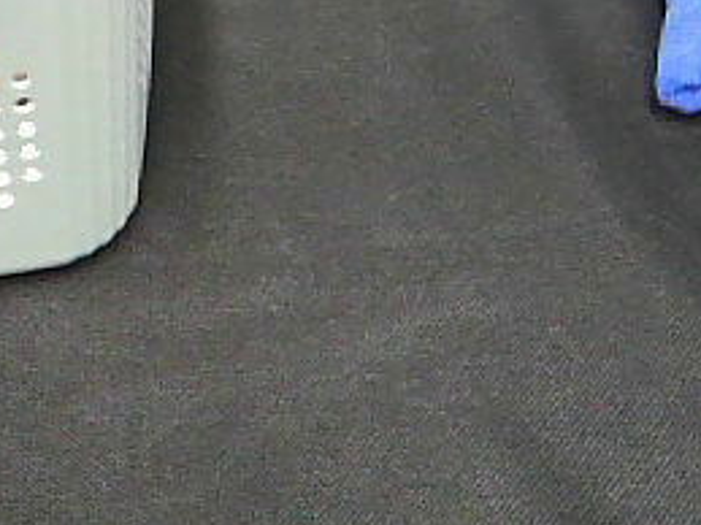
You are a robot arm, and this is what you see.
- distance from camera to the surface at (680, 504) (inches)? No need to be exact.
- About 17 in from the camera.
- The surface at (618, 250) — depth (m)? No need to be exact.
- Around 0.49 m.
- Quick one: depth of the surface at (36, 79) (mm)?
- About 393 mm from the camera.
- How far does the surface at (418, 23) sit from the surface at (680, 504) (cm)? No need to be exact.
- About 24 cm apart.
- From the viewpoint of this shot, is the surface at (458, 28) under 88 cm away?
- yes
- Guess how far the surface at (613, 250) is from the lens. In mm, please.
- The surface at (613, 250) sits about 490 mm away.
